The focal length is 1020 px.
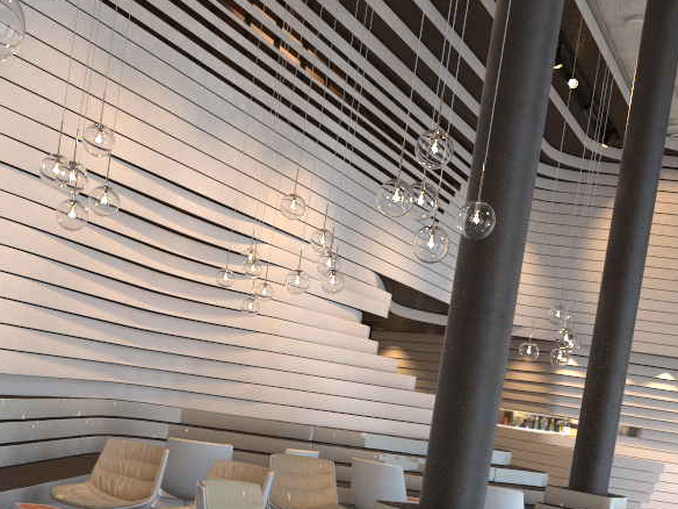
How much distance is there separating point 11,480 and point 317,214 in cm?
551

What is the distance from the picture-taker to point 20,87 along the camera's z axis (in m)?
7.28

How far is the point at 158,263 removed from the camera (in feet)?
30.8

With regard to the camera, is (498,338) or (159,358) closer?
(498,338)

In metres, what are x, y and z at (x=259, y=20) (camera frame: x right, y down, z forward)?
(-0.77, -2.19, 10.29)

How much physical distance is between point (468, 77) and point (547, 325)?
5480mm

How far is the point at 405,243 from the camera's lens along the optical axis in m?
14.1

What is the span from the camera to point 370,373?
38.4ft

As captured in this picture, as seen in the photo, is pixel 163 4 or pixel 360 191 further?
pixel 360 191

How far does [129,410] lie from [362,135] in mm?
4477

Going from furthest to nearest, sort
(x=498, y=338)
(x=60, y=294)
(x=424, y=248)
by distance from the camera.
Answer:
1. (x=60, y=294)
2. (x=498, y=338)
3. (x=424, y=248)

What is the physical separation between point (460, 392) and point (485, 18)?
7.56m

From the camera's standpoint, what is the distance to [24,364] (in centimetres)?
768

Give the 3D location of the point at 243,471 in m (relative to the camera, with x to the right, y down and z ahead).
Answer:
(-0.62, 1.40, 6.54)

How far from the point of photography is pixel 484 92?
240 inches

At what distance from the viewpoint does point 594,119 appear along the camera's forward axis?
1558cm

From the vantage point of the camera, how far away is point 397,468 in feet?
28.3

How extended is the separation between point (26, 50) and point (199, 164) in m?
2.31

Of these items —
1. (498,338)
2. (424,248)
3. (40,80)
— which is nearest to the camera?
(424,248)

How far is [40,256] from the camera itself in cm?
777

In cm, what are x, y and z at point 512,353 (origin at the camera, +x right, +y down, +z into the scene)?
(318, 181, 1885)

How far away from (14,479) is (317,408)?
459 centimetres
